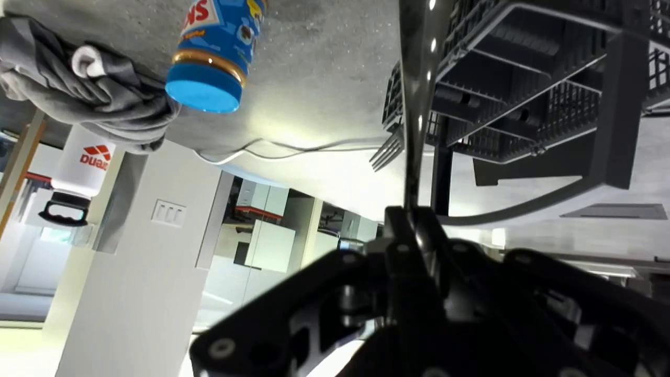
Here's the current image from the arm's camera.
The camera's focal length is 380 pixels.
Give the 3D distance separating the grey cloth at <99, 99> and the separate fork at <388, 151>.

Approximately 52.5 centimeters.

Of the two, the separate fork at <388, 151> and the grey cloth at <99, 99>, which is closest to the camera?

The separate fork, by the look of it.

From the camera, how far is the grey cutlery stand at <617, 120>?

Roughly 20.9 centimeters from the viewpoint.

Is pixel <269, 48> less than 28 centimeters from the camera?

Nope

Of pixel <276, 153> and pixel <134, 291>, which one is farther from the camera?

Pixel <134, 291> is more distant.

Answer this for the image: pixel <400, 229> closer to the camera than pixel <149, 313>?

Yep

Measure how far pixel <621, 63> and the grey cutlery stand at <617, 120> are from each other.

Best guess: 3.3 centimeters.

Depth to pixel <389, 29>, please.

Somewhere near 43.3 centimeters.

